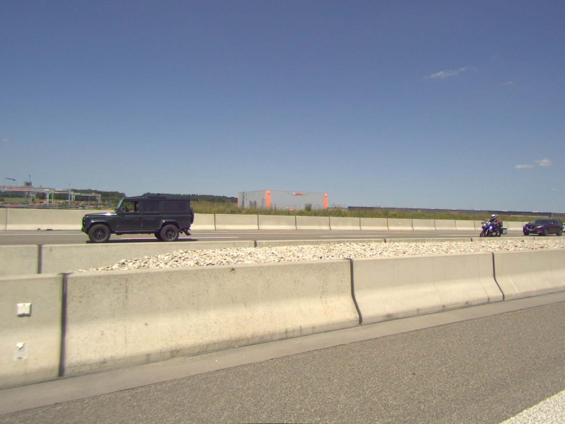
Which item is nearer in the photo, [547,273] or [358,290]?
[358,290]

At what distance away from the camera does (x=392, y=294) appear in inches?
210

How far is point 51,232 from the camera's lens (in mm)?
18647

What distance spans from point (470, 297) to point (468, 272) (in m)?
0.51

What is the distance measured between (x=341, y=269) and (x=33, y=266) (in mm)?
4437

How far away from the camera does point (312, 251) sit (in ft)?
20.3

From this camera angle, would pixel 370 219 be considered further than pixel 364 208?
No

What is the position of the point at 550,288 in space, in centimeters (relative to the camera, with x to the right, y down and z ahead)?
(569, 155, 745)

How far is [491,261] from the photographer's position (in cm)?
681

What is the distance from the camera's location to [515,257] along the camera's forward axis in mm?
7165

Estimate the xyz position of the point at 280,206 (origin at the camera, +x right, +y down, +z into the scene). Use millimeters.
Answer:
(-145, -512, 32727)

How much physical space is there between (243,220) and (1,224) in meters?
14.5

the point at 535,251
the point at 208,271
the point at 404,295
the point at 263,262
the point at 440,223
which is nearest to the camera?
the point at 208,271

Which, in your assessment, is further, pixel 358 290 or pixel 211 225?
pixel 211 225

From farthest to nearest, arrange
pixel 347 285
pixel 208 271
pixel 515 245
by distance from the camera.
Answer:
pixel 515 245 > pixel 347 285 > pixel 208 271

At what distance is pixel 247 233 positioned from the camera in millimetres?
21150

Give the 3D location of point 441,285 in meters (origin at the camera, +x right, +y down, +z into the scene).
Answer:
(2.70, 1.19, 5.93)

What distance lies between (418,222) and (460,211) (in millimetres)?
13845

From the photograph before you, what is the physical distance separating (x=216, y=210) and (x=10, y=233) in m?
10.4

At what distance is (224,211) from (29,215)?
39.1 feet

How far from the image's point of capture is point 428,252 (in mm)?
6242

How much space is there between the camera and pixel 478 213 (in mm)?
48070

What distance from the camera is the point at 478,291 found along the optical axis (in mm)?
6265
